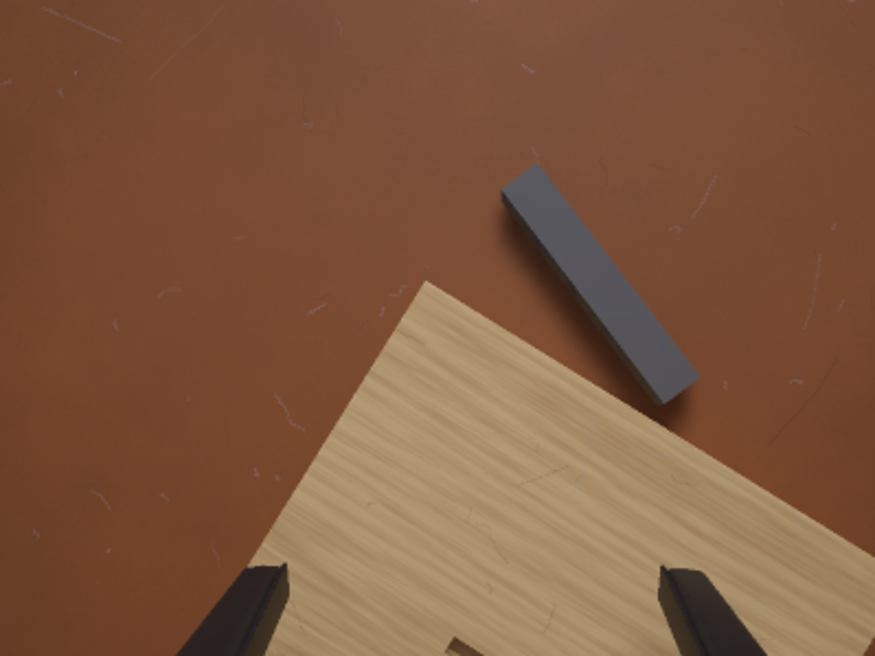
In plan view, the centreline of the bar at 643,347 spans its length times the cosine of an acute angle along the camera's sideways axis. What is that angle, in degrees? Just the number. 53
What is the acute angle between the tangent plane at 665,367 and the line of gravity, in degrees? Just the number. 90
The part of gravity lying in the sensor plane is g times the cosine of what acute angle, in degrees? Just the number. 82
